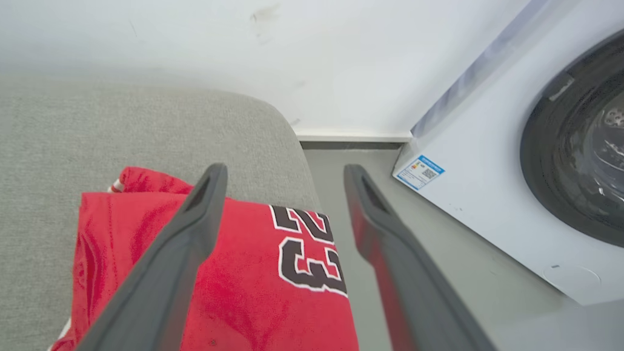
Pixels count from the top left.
In three-dimensional space, how far apart are the grey floor near <458, 267> and the white washing machine near <489, 140>? Close to 35.2 centimetres.
how far away is the spot at pixel <260, 210> from the camera in this shot Roughly 24.9 centimetres from the viewpoint.
Check whether the dark round door near <610, 134> lies at a greater depth than the spot at pixel <521, 276>. no
Between the small blue label near <420, 172> and the dark round door near <610, 134>, how far is it? That's roughly 37.8 centimetres.
Does the grey floor near <458, 267> or the white washing machine near <489, 140> sit farther from the camera? The farther one is the grey floor.
